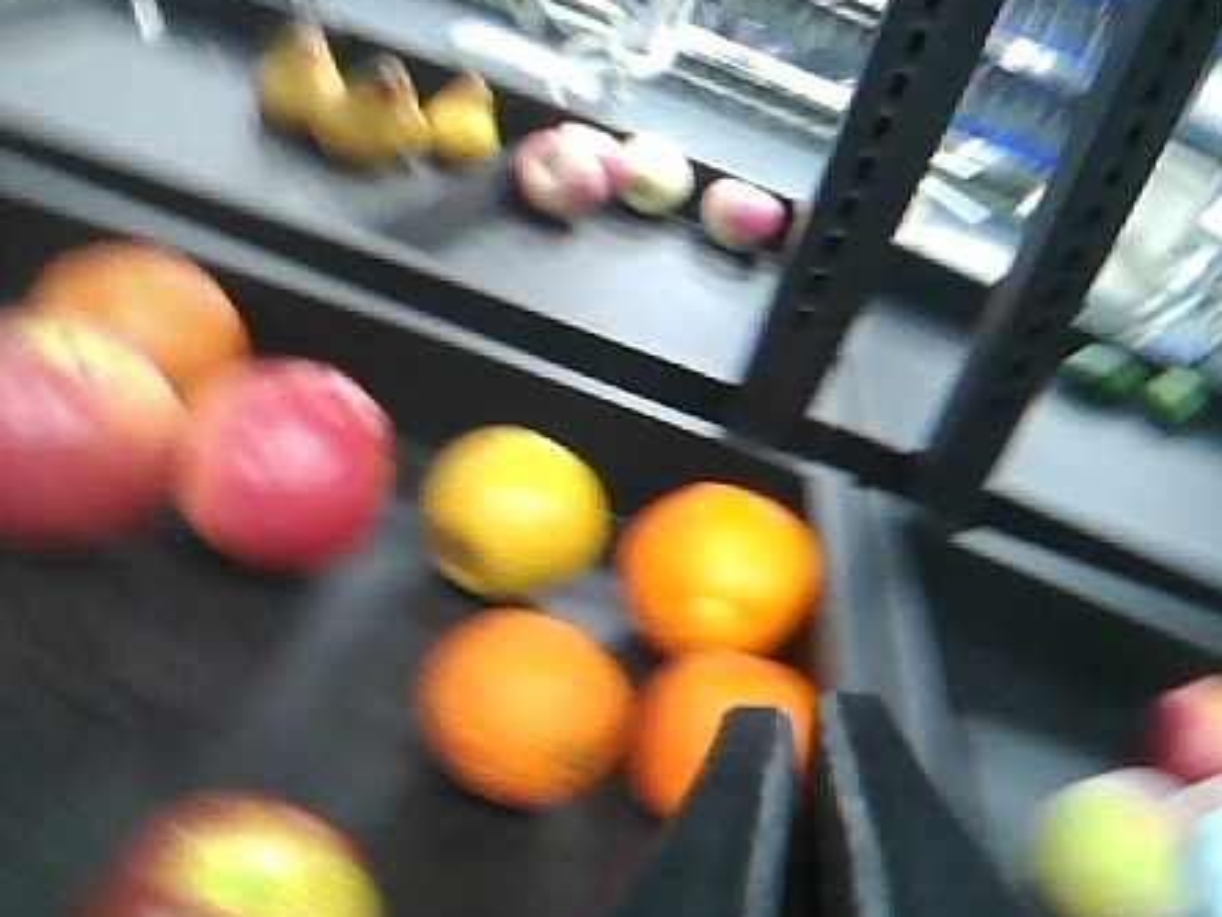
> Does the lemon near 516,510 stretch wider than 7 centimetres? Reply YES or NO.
YES
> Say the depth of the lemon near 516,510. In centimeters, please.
Somewhere near 64.7 centimetres.
